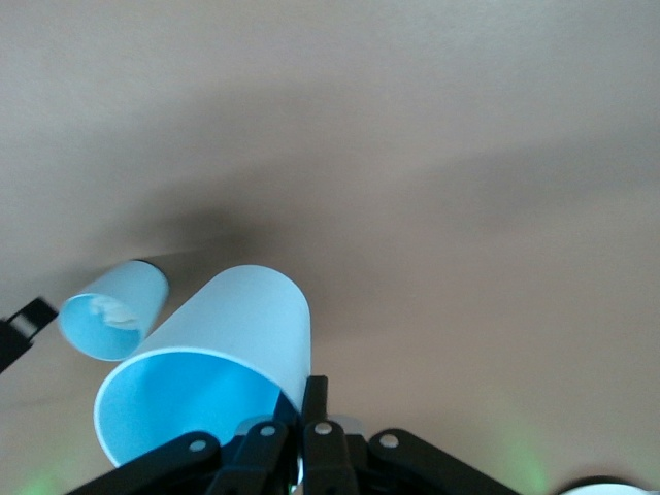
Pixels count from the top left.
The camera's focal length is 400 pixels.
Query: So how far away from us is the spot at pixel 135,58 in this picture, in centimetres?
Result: 33.6
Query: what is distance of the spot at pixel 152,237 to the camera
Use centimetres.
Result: 40.9
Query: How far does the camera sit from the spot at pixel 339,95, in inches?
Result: 13.4
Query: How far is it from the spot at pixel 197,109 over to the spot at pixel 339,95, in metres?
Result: 0.127
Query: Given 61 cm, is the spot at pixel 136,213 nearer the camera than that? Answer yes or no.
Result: Yes.
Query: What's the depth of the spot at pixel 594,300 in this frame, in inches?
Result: 16.4
